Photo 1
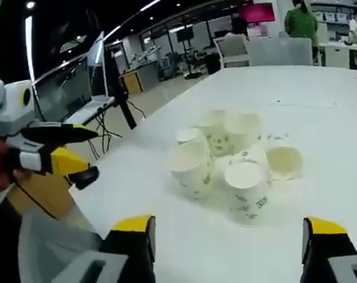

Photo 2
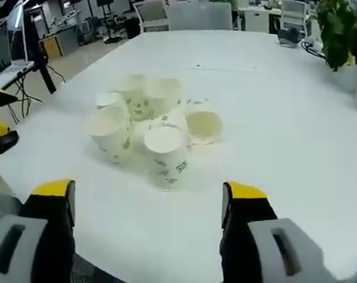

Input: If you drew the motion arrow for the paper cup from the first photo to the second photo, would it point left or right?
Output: left
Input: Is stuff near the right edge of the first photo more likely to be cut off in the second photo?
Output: no
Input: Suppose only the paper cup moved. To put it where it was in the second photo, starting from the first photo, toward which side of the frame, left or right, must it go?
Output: left
